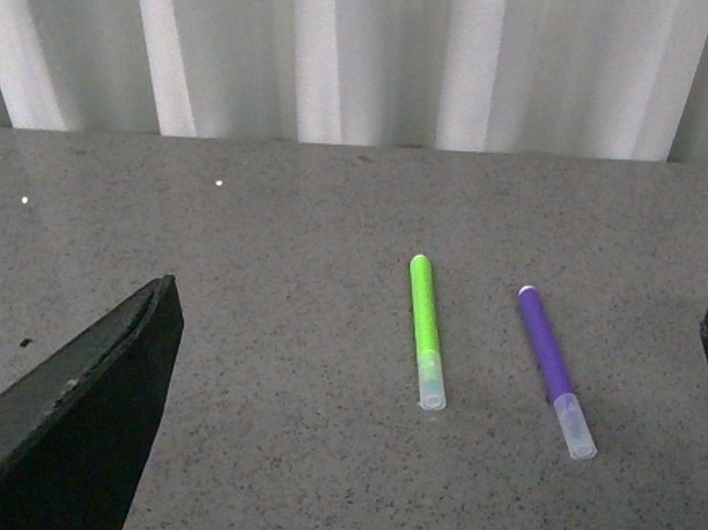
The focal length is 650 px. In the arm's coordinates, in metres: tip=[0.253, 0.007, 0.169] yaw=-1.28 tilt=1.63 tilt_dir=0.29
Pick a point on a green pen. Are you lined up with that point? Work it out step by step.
Green pen: pixel (425, 330)
Spot straight below the gripper: below the image
Offset right in the image: about 0.032 m
Offset up in the image: about 0.267 m
Image right, in the arm's axes = (cos(yaw), sin(yaw)) = (cos(-1.28), sin(-1.28)) = (0.287, -0.958)
Image up, in the arm's axes = (-sin(yaw), cos(yaw)) = (0.958, 0.287)
Move = offset right * image right + offset up * image up = 0.032 * (0.287, -0.958) + 0.267 * (0.958, 0.287) = (0.265, 0.046) m
Target = tip + move = (0.253, 0.007) + (0.265, 0.046) = (0.518, 0.053) m
Distance to move = sqrt(0.265^2 + 0.046^2) = 0.269 m
Lined up (within 0.02 m)? 0.269 >= 0.02, so no
